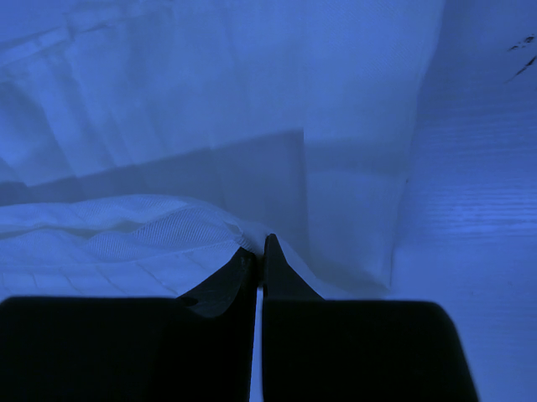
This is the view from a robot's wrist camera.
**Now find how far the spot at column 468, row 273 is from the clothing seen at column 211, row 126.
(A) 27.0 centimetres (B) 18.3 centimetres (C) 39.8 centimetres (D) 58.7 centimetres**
B

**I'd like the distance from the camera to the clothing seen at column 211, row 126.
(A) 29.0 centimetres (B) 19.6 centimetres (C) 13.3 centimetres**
B

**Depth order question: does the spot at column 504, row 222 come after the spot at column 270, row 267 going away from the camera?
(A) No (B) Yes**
B

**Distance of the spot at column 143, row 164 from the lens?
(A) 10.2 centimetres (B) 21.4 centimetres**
B

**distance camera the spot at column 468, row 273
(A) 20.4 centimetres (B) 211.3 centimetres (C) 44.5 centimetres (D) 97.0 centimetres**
A

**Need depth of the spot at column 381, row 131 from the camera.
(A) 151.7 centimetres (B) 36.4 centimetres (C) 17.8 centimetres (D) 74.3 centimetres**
C

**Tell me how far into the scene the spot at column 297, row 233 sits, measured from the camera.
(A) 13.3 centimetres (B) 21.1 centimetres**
B

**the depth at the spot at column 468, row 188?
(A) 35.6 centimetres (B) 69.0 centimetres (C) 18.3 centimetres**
C

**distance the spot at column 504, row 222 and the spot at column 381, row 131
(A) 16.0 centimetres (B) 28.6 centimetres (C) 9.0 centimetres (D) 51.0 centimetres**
C

